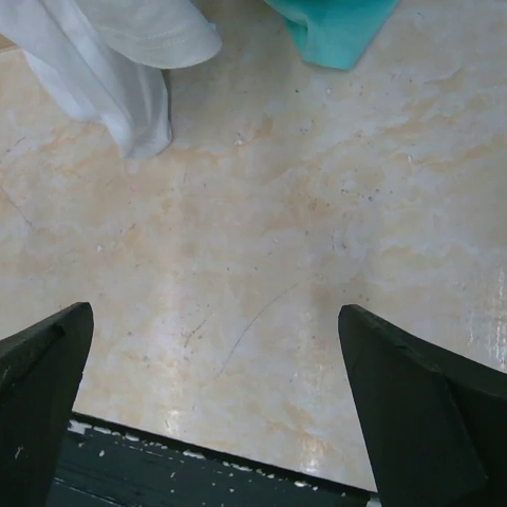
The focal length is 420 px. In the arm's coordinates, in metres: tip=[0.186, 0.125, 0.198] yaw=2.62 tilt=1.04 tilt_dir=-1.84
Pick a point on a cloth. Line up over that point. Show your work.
Cloth: at (331, 31)
Spot straight below the gripper: (318, 308)
Offset right in the image: about 0.022 m
Offset up in the image: about 0.207 m
Image right, in the arm's axes = (cos(yaw), sin(yaw)) = (cos(2.62), sin(2.62)) = (-0.867, 0.498)
Image up, in the arm's axes = (-sin(yaw), cos(yaw)) = (-0.498, -0.867)
Move = offset right * image right + offset up * image up = 0.022 * (-0.867, 0.498) + 0.207 * (-0.498, -0.867) = (-0.122, -0.169) m
New position = tip + move = (0.186, 0.125) + (-0.122, -0.169) = (0.064, -0.044) m
Distance to move = sqrt((-0.122)^2 + (-0.169)^2) = 0.208 m
Lined up before the move (within 0.02 m)? 0.208 >= 0.02, so no
